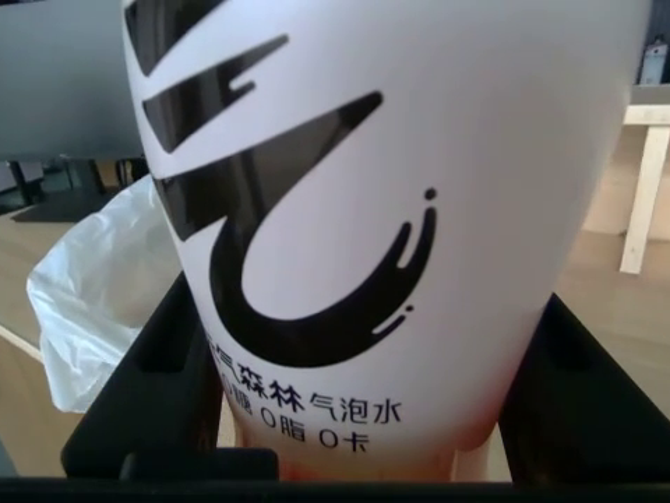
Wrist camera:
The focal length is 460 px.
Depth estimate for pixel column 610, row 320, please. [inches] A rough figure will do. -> Roughly 17 inches from the viewpoint.
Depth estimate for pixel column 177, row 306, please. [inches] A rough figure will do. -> Roughly 4 inches from the viewpoint.
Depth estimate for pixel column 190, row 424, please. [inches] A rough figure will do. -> Roughly 3 inches from the viewpoint.
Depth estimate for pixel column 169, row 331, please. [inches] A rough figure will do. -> Roughly 3 inches from the viewpoint.
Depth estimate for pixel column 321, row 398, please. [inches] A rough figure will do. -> Roughly 3 inches from the viewpoint.
